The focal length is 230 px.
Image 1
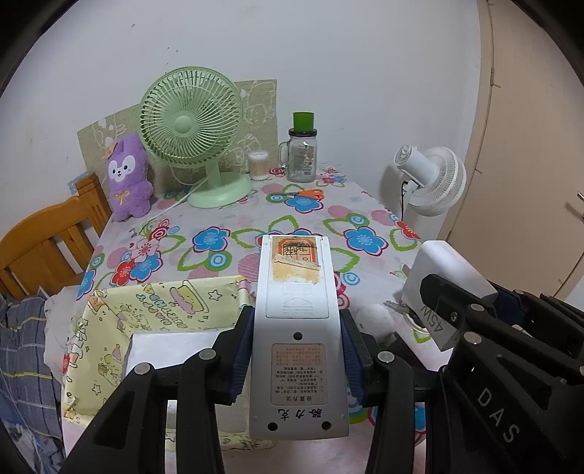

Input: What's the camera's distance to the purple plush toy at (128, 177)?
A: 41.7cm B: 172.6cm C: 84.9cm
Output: A
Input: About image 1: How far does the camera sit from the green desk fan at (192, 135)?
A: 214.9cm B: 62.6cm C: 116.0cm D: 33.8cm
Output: D
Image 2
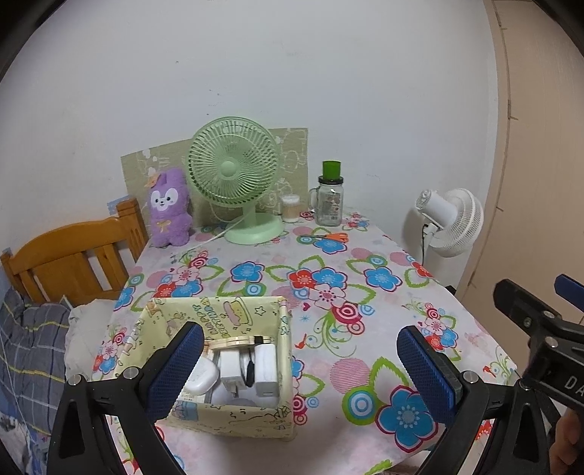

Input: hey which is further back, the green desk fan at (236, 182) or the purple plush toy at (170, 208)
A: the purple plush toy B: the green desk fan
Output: A
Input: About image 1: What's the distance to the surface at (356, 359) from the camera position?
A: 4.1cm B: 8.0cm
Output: B
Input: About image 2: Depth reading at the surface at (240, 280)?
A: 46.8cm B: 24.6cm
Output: A
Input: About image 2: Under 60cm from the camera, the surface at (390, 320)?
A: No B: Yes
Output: B
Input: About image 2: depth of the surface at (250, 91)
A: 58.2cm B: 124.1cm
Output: A
